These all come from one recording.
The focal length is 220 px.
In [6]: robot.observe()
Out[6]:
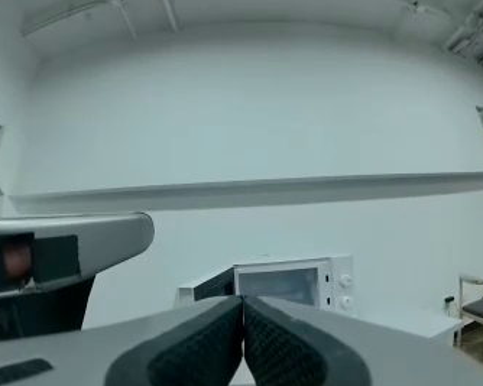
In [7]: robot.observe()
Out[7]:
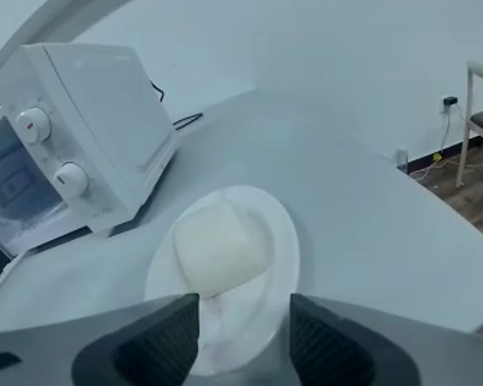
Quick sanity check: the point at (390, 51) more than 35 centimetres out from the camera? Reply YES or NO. YES.
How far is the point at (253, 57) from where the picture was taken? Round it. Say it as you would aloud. Seventy-eight centimetres.
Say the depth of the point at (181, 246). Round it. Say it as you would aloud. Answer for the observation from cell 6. One hundred thirty-nine centimetres.
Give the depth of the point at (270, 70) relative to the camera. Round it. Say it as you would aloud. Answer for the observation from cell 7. Eighty-one centimetres.
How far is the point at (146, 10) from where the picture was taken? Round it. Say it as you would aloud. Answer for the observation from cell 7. Sixty-six centimetres.
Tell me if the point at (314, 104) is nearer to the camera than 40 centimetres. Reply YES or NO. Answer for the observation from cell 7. NO.
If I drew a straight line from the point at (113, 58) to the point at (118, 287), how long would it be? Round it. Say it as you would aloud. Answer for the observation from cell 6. One hundred eighty-eight centimetres.
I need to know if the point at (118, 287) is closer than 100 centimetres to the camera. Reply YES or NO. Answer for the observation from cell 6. NO.
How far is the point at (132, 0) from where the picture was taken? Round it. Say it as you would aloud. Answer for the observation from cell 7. Sixty-three centimetres.
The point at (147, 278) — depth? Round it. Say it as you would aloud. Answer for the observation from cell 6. One hundred thirty-four centimetres.
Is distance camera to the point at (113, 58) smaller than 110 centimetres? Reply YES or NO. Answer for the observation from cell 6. NO.
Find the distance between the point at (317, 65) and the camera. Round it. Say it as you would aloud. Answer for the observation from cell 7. Eighty centimetres.
